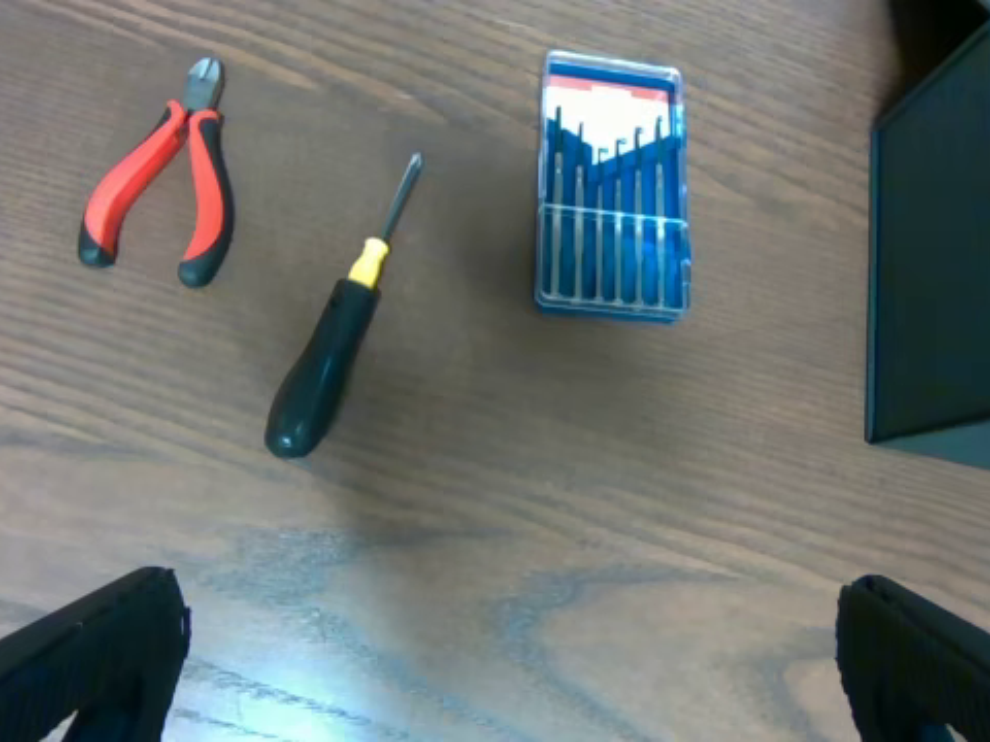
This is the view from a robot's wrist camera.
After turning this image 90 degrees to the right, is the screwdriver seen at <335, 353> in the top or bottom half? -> Top
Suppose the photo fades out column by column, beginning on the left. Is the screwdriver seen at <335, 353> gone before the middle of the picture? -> Yes
